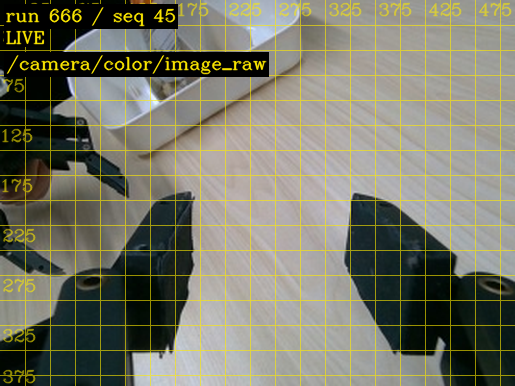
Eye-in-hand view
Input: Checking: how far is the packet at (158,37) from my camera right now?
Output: 333 millimeters
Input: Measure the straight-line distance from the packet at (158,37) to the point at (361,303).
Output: 294 millimeters
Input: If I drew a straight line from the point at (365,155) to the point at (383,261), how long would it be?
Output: 211 millimeters
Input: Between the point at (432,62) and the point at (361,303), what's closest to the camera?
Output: The point at (361,303)
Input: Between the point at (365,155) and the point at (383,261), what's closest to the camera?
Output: The point at (383,261)
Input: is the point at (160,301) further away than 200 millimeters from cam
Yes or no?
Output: No
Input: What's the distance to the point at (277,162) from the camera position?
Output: 306 millimeters
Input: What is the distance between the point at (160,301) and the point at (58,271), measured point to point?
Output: 202 millimeters
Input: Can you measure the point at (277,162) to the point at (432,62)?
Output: 169 millimeters
